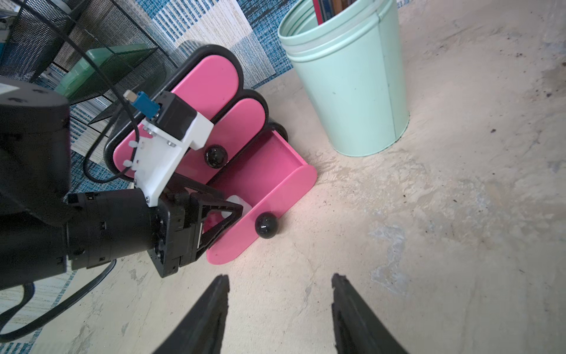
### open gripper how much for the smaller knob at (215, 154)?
Looks like 30 mm.

